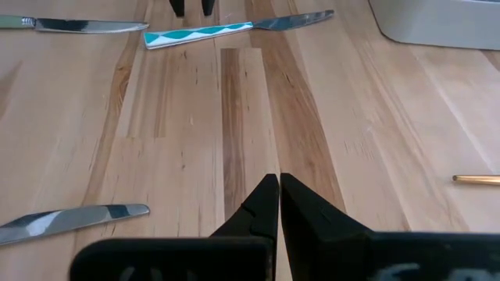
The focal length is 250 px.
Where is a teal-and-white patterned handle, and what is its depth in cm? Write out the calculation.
Location: (174, 37)
Edges: (145, 41), (239, 31)
Apparent size = √((239 − 145)² + (41 − 31)²) = 95 px
True size ≈ 10.4 cm
Distance = focal length × true size / apparent size = 250 × 10.4 / 95 = 27.4 cm
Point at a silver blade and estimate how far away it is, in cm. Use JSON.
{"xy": [287, 23], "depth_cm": 30.9}
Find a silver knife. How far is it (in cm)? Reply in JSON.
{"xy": [39, 225], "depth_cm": 16.3}
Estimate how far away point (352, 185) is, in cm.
19.6
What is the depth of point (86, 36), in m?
0.270
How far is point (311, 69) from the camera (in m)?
0.266
